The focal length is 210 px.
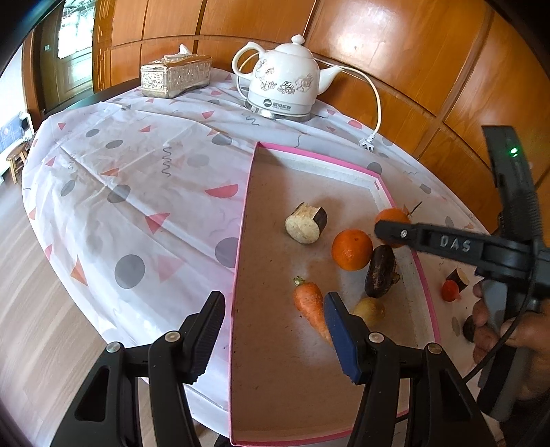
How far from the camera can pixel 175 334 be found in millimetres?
73

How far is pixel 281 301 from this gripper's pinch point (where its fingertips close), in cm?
3.4

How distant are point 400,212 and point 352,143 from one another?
216 mm

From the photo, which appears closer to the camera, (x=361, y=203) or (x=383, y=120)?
(x=361, y=203)

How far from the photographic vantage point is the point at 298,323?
153mm

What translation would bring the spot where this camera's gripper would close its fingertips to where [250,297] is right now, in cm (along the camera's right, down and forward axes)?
(-1.7, 0.9, 2.7)

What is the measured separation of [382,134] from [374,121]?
3.7 cm

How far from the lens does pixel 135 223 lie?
0.555 feet

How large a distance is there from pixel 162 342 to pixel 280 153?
0.247 meters

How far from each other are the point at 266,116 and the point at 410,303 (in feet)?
1.335

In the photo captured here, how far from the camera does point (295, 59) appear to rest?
0.957 ft

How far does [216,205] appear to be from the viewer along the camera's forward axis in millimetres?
206

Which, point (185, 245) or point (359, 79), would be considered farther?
point (359, 79)

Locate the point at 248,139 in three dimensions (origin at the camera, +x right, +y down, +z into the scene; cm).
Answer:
(-3.8, -15.4, 29.9)

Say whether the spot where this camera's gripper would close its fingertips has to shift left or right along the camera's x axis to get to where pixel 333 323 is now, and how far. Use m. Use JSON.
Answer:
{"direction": "right", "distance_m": 0.030}

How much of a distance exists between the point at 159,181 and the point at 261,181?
0.393 feet

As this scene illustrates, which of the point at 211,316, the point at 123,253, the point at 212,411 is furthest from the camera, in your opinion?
the point at 123,253

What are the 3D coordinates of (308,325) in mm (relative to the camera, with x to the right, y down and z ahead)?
(27, 66, 154)

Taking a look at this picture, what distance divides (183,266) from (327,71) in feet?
1.455

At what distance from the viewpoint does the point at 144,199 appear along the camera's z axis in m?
0.188

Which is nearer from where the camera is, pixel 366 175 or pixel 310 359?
pixel 310 359

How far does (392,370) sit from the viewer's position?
0.053m

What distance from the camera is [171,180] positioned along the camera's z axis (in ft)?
0.703

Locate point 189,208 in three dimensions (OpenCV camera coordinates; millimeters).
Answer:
(-82, -30, 195)

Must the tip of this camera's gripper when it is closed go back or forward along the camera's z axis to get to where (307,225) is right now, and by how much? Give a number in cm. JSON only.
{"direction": "forward", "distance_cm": 5.1}

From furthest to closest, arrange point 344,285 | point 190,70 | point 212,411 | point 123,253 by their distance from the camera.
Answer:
point 190,70
point 344,285
point 123,253
point 212,411

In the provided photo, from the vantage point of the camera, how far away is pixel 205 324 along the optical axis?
8.3 centimetres
